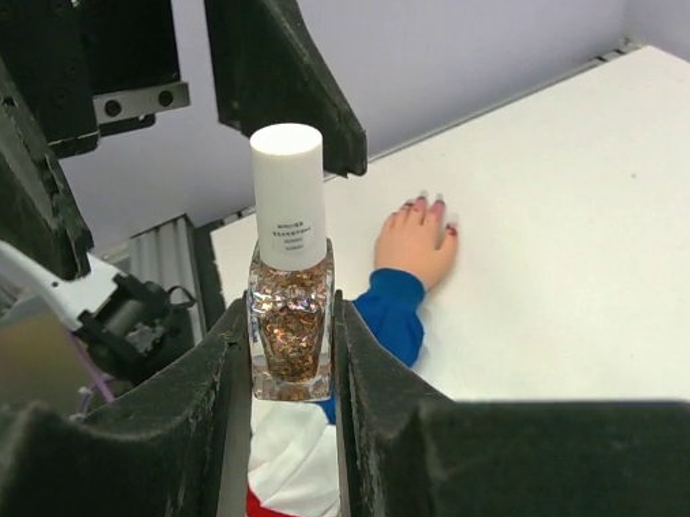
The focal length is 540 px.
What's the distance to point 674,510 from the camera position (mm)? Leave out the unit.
31
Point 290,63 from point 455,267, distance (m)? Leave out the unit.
0.480
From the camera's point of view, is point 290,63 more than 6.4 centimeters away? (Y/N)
Y
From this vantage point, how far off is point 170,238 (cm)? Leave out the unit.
77.9
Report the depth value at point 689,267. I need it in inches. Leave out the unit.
20.9
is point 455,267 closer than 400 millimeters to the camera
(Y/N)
N
